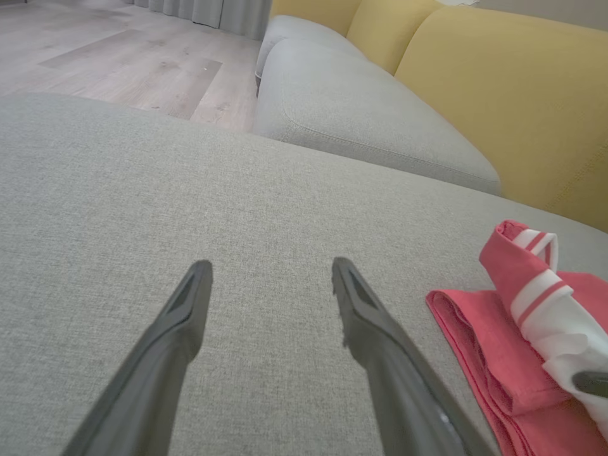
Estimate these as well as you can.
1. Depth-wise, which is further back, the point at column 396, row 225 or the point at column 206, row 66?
point at column 206, row 66
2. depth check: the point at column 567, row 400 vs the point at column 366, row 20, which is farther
point at column 366, row 20
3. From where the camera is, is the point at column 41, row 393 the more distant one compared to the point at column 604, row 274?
no
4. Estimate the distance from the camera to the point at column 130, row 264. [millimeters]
184
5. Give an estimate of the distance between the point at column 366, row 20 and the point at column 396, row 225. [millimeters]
2288
